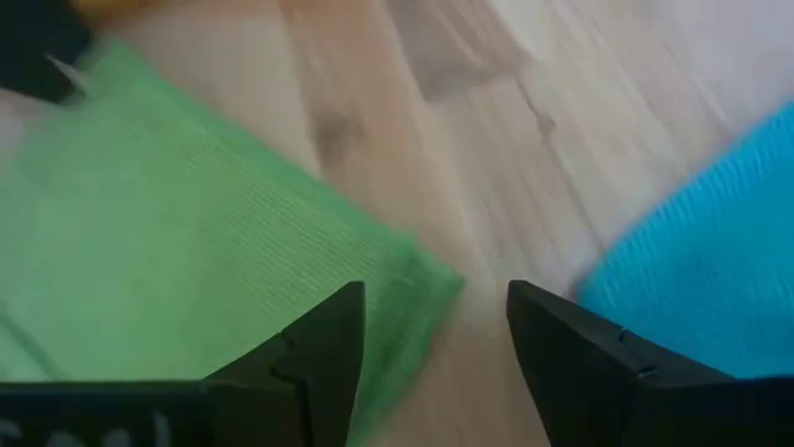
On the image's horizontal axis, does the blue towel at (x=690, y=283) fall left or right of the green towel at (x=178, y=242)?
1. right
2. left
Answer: 1
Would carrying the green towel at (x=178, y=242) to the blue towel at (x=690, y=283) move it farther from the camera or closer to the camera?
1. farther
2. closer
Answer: 2
